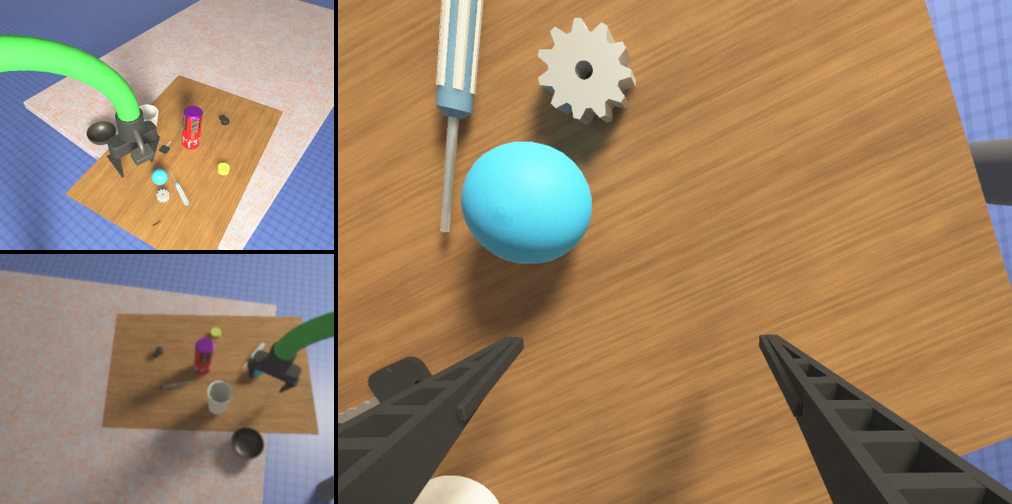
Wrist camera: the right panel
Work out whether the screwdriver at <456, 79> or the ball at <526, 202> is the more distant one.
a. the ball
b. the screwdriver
b
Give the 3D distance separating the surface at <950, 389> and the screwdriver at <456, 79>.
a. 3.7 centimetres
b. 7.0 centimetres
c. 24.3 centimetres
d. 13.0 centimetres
c
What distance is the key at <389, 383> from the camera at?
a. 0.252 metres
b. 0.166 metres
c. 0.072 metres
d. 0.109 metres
b
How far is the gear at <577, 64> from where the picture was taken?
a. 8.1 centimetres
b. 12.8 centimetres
b
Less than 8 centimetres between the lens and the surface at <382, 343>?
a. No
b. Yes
a
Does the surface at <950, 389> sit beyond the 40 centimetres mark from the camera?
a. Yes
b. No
b
